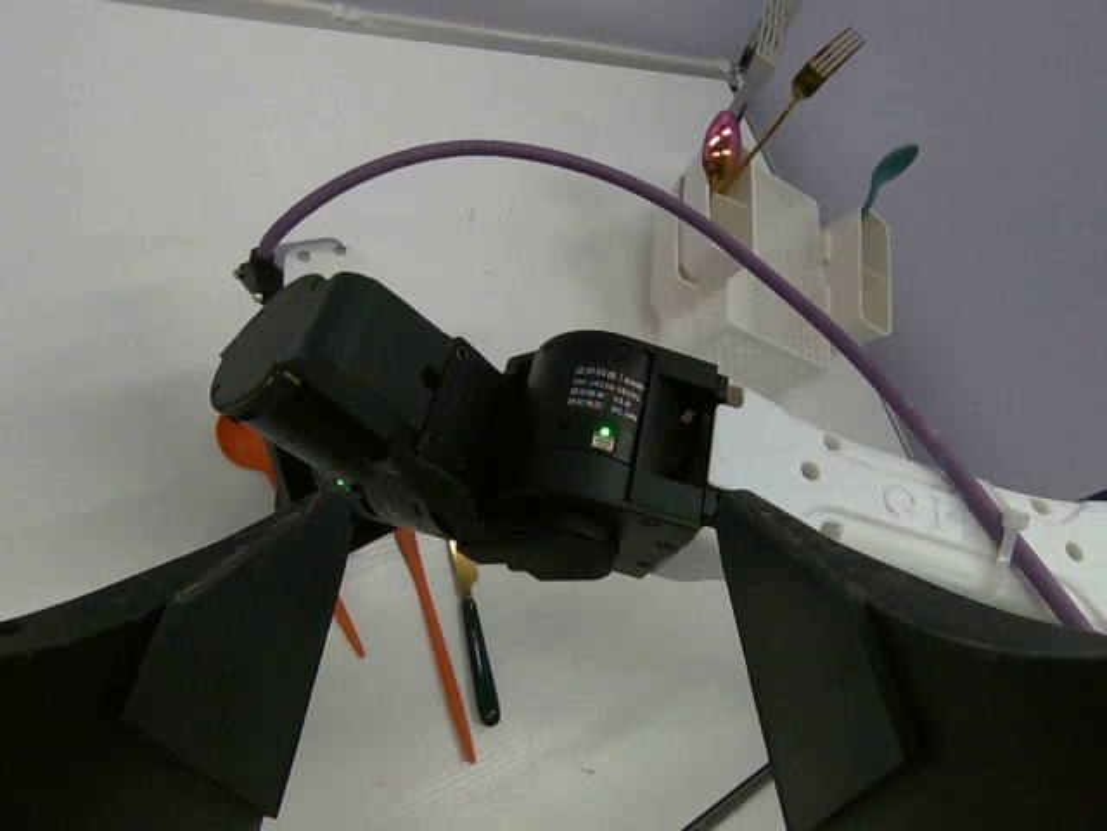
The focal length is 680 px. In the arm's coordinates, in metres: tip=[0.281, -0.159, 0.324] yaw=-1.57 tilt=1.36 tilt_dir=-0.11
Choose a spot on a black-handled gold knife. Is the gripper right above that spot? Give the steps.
Black-handled gold knife: at (471, 632)
Where the gripper would land: (296, 655)
Offset right in the picture ≈ 0.108 m
Offset up in the picture ≈ 0.021 m
Picture right, in the arm's axes = (cos(yaw), sin(yaw)) = (cos(-1.57), sin(-1.57)) = (0.001, -1.000)
Picture up, in the arm's axes = (-sin(yaw), cos(yaw)) = (1.000, 0.001)
Move = offset right × picture right + offset up × picture up = 0.108 × (0.001, -1.000) + 0.021 × (1.000, 0.001) = (0.021, -0.108) m
Target = tip + move = (0.281, -0.159) + (0.021, -0.108) = (0.302, -0.267) m
Length of the move = √(0.021² + (-0.108)²) = 0.110 m
Lined up (within 0.02 m)? 0.110 ≥ 0.02, so no
